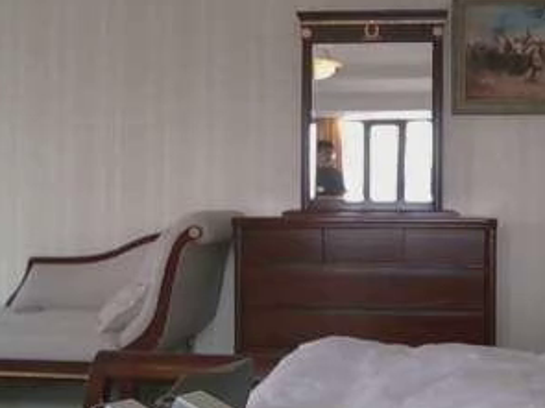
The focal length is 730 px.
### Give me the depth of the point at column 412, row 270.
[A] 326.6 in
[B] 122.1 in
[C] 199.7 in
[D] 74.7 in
B

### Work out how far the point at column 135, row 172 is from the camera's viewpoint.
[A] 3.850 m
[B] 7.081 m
A

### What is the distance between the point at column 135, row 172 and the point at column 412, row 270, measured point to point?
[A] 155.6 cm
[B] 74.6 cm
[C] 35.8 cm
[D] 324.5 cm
A

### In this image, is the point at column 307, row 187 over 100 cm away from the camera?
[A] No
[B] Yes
B

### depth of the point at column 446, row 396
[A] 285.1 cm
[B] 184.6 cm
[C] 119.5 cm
C

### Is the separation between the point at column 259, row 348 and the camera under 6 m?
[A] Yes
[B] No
A

